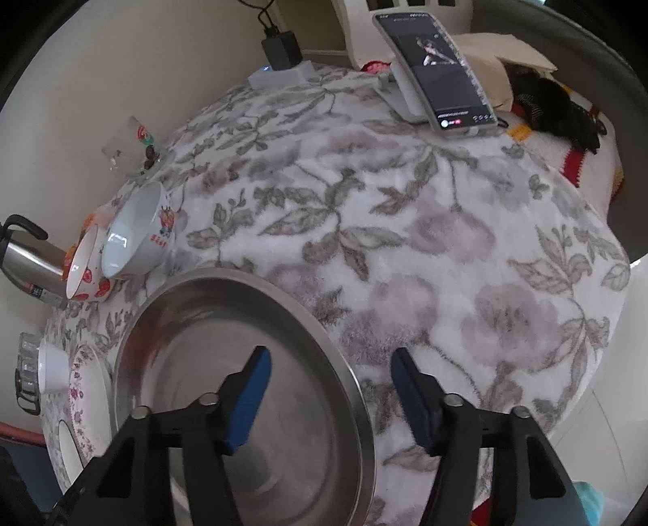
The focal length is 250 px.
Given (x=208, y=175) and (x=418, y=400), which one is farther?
(x=208, y=175)

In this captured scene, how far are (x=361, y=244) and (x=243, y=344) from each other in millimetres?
110

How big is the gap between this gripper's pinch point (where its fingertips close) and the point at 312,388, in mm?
32

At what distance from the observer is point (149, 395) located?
0.176 meters

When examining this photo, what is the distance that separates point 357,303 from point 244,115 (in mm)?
330

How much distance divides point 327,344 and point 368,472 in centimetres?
6.9

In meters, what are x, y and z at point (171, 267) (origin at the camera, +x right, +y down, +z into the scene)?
(-0.160, -0.018, 0.219)

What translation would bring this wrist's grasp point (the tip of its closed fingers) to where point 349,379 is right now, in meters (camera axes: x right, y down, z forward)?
(0.009, 0.008, -0.017)

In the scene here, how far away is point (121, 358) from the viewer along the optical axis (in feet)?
0.524

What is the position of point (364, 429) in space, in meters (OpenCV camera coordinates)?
(0.017, 0.068, 0.102)

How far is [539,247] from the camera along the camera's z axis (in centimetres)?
13.5

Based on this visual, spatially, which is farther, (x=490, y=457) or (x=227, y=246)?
(x=227, y=246)

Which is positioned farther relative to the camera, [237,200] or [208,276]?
[237,200]

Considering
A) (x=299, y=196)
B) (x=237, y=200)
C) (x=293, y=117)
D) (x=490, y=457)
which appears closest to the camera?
(x=490, y=457)

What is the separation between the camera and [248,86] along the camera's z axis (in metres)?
0.348

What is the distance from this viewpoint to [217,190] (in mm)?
237

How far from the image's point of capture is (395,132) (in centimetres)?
20.2

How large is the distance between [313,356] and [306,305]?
0.041 m

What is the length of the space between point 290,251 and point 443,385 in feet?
0.459

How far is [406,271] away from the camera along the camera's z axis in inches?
6.15

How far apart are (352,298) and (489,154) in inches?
7.27

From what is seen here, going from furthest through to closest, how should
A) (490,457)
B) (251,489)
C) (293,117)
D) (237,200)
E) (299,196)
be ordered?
(293,117)
(237,200)
(299,196)
(251,489)
(490,457)

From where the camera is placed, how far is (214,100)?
376mm

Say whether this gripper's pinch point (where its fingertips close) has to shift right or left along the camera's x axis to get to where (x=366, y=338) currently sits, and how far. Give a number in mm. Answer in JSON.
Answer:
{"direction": "right", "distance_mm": 22}

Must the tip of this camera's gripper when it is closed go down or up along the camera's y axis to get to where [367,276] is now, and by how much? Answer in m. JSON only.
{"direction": "up", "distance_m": 0.043}

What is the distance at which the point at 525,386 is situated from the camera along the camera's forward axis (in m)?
0.110

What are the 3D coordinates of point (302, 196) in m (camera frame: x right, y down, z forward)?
(-0.021, -0.075, 0.200)
